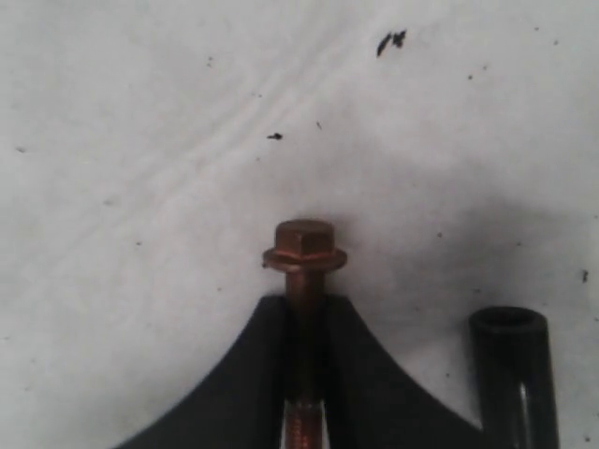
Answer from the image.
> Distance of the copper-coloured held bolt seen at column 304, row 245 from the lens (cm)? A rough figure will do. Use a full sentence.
The depth of the copper-coloured held bolt seen at column 304, row 245 is 11 centimeters.
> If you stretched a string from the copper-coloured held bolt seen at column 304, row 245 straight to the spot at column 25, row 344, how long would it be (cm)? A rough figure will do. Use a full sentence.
In the real scene, the copper-coloured held bolt seen at column 304, row 245 and the spot at column 25, row 344 are separated by 8 centimeters, point to point.
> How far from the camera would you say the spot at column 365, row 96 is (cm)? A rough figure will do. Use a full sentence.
The spot at column 365, row 96 sits 12 centimeters from the camera.
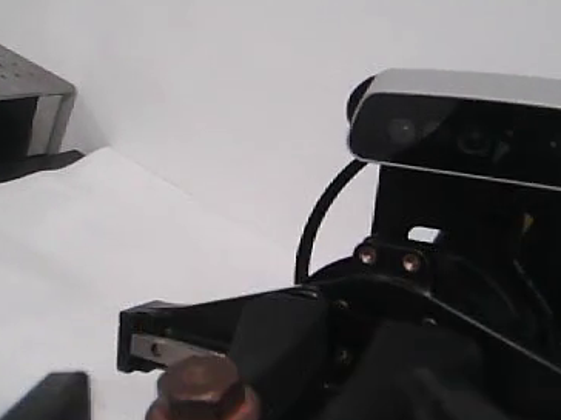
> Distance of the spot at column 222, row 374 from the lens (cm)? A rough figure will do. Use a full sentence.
The depth of the spot at column 222, row 374 is 14 centimeters.
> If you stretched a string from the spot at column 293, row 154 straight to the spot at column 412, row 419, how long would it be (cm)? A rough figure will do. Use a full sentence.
In the real scene, the spot at column 293, row 154 and the spot at column 412, row 419 are separated by 70 centimeters, point to point.
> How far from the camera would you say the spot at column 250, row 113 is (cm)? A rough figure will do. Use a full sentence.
The spot at column 250, row 113 sits 80 centimeters from the camera.
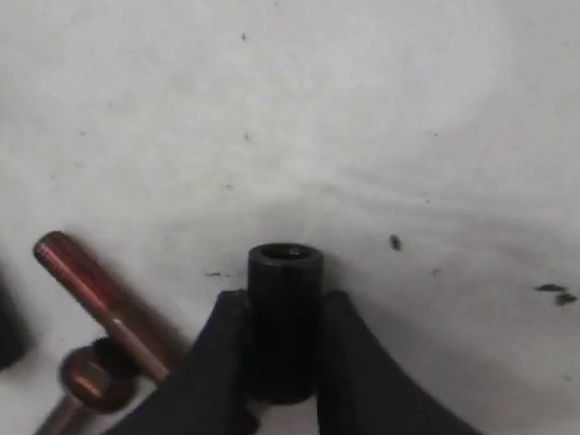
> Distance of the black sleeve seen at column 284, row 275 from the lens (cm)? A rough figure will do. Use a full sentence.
The depth of the black sleeve seen at column 284, row 275 is 11 centimeters.
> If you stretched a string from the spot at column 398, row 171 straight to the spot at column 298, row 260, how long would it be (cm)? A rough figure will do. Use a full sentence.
In the real scene, the spot at column 398, row 171 and the spot at column 298, row 260 are separated by 4 centimeters, point to point.
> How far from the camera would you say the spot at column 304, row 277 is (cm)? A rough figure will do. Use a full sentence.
The spot at column 304, row 277 sits 11 centimeters from the camera.
